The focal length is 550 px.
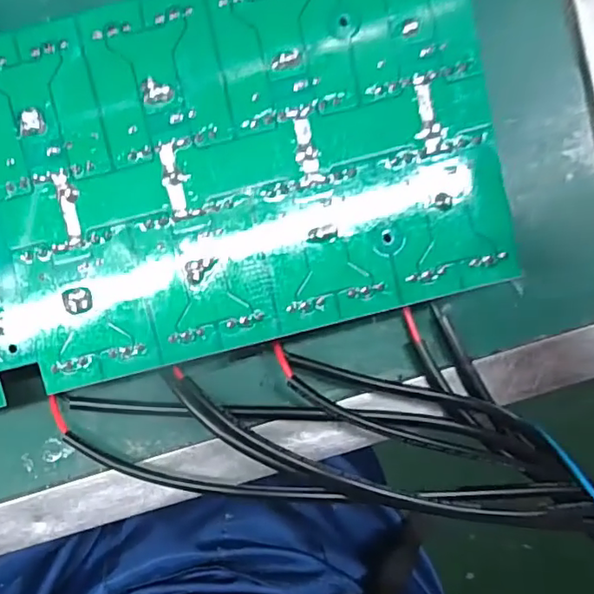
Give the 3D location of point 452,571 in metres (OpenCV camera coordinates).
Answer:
(0.287, 0.529, 1.087)

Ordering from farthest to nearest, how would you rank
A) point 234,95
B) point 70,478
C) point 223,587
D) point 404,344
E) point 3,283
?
1. point 223,587
2. point 404,344
3. point 70,478
4. point 234,95
5. point 3,283

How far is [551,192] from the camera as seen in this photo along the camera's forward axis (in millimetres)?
299

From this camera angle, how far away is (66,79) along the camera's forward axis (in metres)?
0.201

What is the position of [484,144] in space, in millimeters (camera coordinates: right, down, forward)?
(62, -51, 232)

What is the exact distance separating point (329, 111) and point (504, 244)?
0.080m

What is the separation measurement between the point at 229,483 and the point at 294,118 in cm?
15.5

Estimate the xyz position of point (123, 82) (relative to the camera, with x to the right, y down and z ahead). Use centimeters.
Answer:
(-6.4, -7.6, 20.6)

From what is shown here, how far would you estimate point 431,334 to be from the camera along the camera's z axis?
279mm

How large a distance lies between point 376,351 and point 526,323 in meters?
0.069

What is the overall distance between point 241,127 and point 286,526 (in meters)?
0.252

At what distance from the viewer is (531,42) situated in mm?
296

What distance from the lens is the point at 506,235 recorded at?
0.763 feet

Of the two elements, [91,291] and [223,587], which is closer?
[91,291]

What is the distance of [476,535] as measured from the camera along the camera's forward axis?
1.111 meters

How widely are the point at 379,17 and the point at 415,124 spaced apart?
0.039 m

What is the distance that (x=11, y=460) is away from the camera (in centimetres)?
23.5

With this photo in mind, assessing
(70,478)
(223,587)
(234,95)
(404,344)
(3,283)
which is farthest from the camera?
(223,587)

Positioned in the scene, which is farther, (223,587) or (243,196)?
(223,587)

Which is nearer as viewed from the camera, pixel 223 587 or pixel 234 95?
pixel 234 95

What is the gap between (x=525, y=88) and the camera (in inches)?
11.65

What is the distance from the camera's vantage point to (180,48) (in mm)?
211
